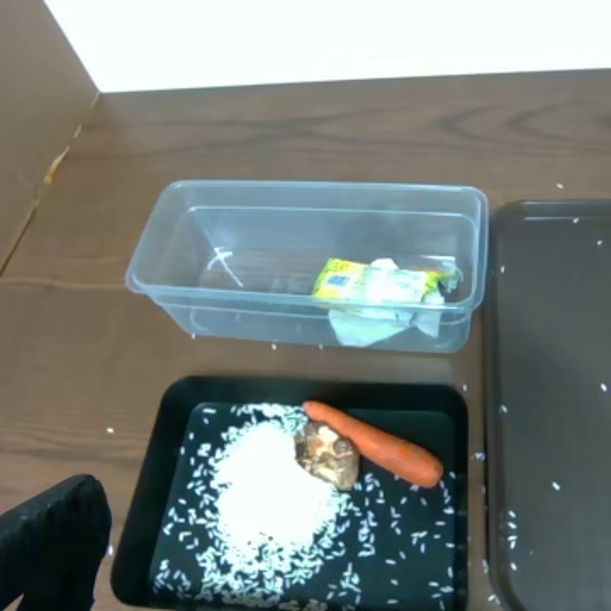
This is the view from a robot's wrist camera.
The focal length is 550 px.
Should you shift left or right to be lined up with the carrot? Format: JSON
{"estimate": "right"}

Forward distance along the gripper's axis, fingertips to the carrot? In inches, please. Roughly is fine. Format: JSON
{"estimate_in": 11}

